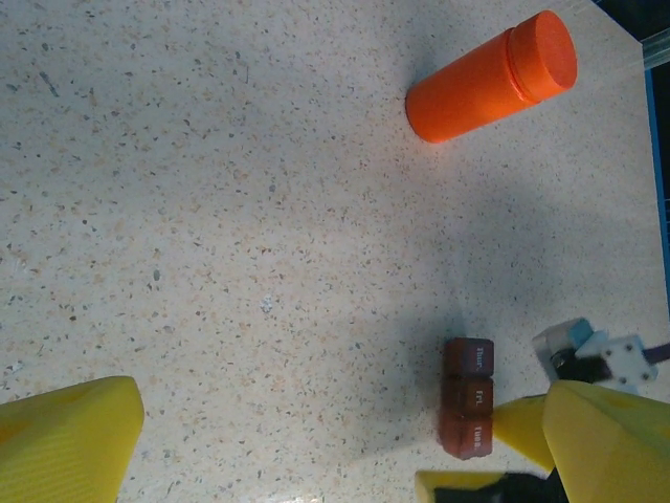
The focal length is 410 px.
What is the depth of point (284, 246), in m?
0.253
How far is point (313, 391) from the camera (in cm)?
25.3
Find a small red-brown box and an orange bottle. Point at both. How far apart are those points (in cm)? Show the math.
Small red-brown box: pixel (468, 356), depth ≈ 29.8 cm
Orange bottle: pixel (525, 67), depth ≈ 24.6 cm
Difference across the image ≈ 19.0 cm
Depth difference = 29.8 - 24.6 = 5.2 cm
Straight-line distance = sqrt(difference across the image^2 + depth difference^2) = sqrt(19.0^2 + 5.2^2) = 19.7 cm
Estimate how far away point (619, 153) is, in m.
0.557
